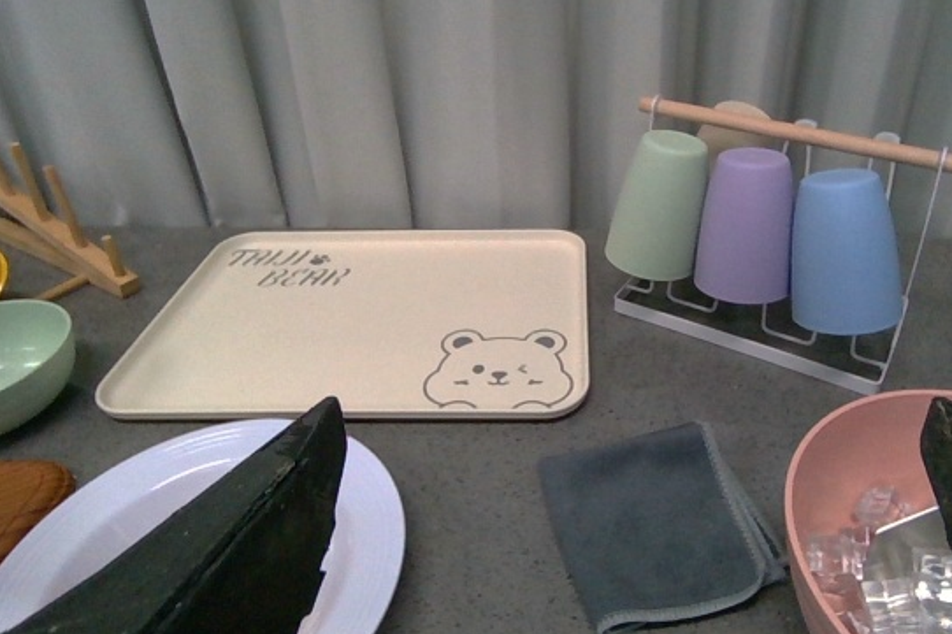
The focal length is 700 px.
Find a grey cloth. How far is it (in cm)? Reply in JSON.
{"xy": [663, 540], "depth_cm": 41.7}
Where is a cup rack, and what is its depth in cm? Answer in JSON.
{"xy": [761, 332], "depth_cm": 59.3}
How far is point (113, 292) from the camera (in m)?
0.675
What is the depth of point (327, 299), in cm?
66.3
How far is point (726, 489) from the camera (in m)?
0.442
